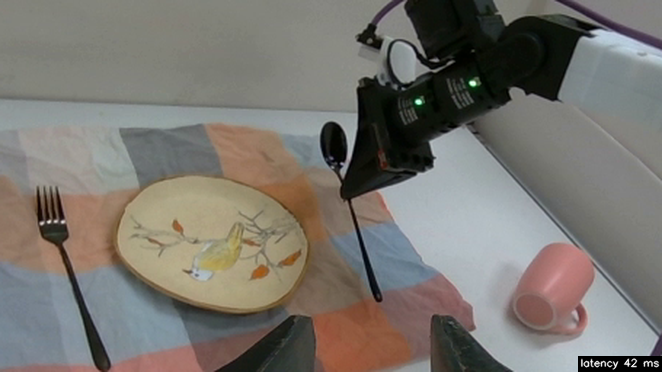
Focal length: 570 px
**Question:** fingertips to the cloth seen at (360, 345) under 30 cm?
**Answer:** no

